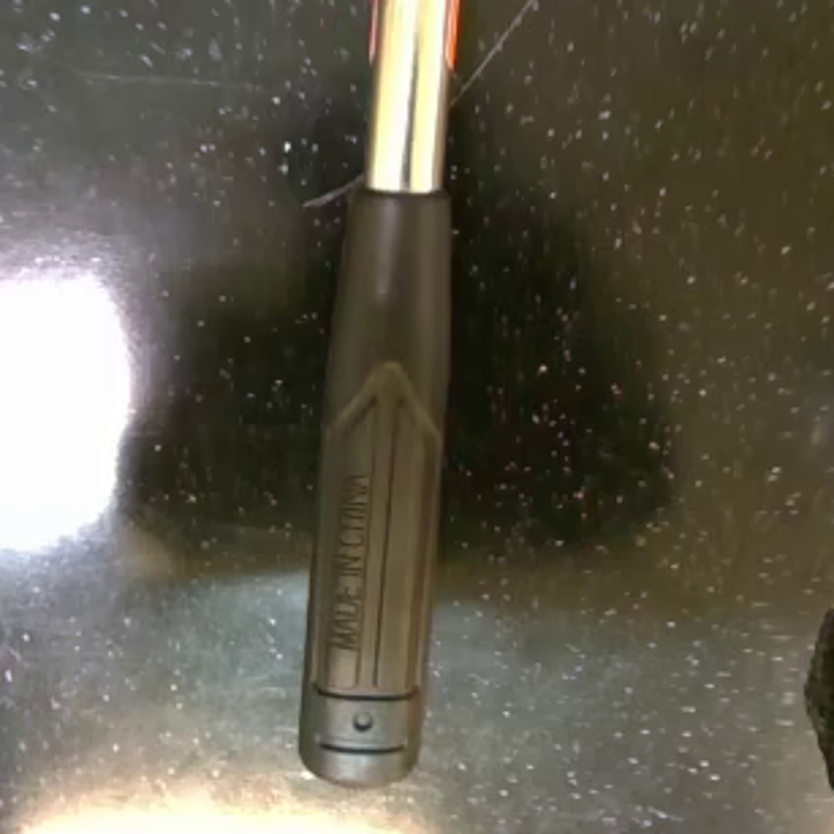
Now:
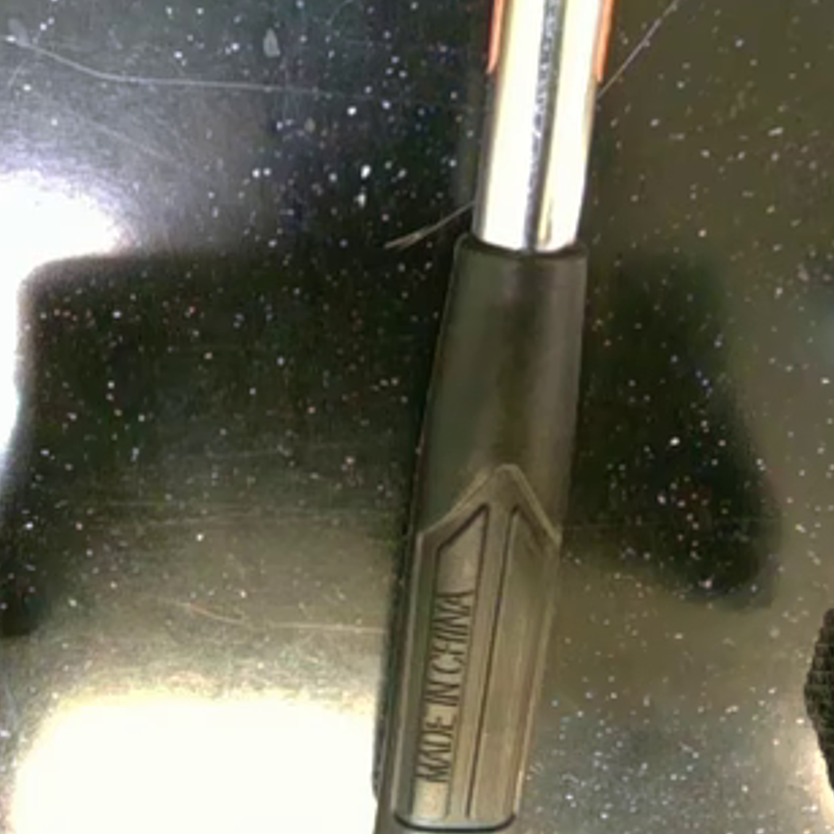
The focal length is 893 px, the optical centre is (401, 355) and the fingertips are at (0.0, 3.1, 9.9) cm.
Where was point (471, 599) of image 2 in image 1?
[367, 479]
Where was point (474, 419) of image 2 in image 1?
[365, 331]
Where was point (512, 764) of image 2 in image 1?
[411, 638]
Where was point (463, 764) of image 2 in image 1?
[368, 632]
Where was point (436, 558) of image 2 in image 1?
[340, 447]
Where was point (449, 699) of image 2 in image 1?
[354, 571]
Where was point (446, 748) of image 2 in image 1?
[354, 617]
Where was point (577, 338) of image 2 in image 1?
[445, 264]
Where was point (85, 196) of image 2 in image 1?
[73, 166]
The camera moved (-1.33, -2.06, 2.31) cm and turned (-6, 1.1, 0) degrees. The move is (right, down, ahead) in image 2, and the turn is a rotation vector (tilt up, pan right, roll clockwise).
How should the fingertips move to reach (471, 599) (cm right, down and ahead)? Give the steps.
Same point in image 1: (367, 479)
Lens distortion: small
With the camera's turn undone = (367, 479) rotated by (6, -1.1, 0) degrees = (350, 385)
Shift in y = 385 − 599 = -214 px
Pixels from centre = 385 − 355 = 30 px
Depth = (focal length × move down − pixels from centre × move ahead) ÷ shift = (893 × (-2.06) − 30 × 2.31) ÷ (-214) = (-1839.58 − 69.3) ÷ (-214) = -1908.88 ÷ (-214) = 8.9 cm
Right of the camera = (x − centre x) × depth ÷ focal length = (471 − 401) × 8.9 ÷ 893 = 0.7 cm
Down from the camera = (y − centre y) × depth ÷ focal length = (599 − 355) × 8.9 ÷ 893 = 2.4 cm
Offset = (right, down, depth) − fingertips = (0.7, 2.4, 8.9) − (0.0, 3.1, 9.9) = (0.7, -0.7, -1.0) cm
If I closed now, would that point be between the fingertips? maybe
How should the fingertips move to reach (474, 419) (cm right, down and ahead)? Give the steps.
Same point in image 1: (365, 331)
Lens distortion: small
With the camera's turn undone = (365, 331) rotated by (6, -1.1, 0) degrees = (347, 237)
Shift in y = 237 − 419 = -182 px
Pixels from centre = 237 − 355 = -118 px
Depth = (focal length × move down − pixels from centre × move ahead) ÷ shift = (893 × (-2.06) − (-118) × 2.31) ÷ (-182) = (-1839.58 − (-272.58)) ÷ (-182) = -1567 ÷ (-182) = 8.6 cm
Right of the camera = (x − centre x) × depth ÷ focal length = (474 − 401) × 8.6 ÷ 893 = 0.7 cm
Down from the camera = (y − centre y) × depth ÷ focal length = (419 − 355) × 8.6 ÷ 893 = 0.6 cm
Offset = (right, down, depth) − fingertips = (0.7, 0.6, 8.6) − (0.0, 3.1, 9.9) = (0.7, -2.5, -1.3) cm
If I closed now, would that point be between the fingertips? no
